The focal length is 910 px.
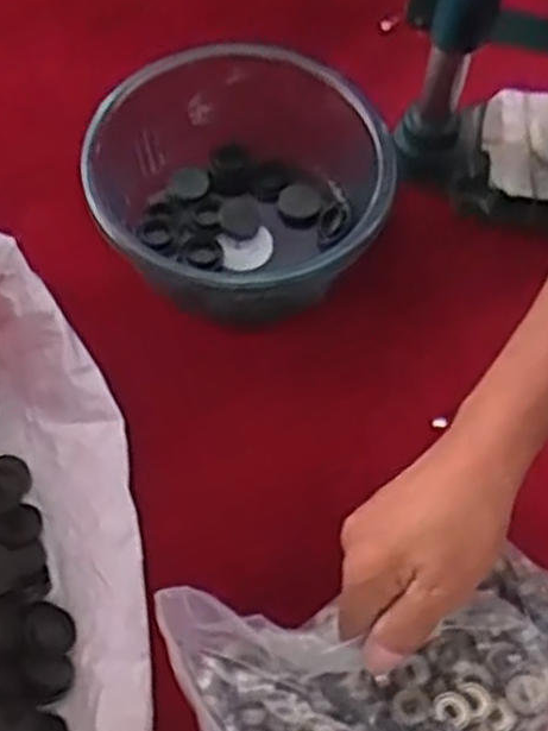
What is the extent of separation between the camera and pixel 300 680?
1.641 ft

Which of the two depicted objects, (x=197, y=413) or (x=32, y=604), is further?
(x=197, y=413)

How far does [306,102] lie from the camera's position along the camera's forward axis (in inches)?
30.16

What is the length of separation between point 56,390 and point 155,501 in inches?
4.08

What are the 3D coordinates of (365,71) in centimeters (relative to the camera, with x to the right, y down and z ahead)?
(8.3, -26.3, 90.7)

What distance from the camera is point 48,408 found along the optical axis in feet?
2.104

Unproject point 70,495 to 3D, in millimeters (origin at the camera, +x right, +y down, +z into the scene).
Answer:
(-139, 89, 614)

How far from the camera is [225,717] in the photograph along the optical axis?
1.615 ft

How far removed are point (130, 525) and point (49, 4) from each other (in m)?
0.512

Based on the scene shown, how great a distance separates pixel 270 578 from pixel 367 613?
0.543ft

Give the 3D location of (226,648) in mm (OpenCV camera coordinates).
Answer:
(-27, 161, 498)

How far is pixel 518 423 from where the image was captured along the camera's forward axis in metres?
0.432

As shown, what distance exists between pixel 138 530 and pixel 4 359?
15.9cm

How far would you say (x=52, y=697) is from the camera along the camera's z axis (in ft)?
1.759

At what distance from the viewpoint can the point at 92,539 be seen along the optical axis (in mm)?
598

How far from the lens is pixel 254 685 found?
1.607ft

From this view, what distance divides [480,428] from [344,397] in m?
0.236

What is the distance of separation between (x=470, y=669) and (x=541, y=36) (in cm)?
43.7

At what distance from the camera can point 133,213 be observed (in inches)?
29.19
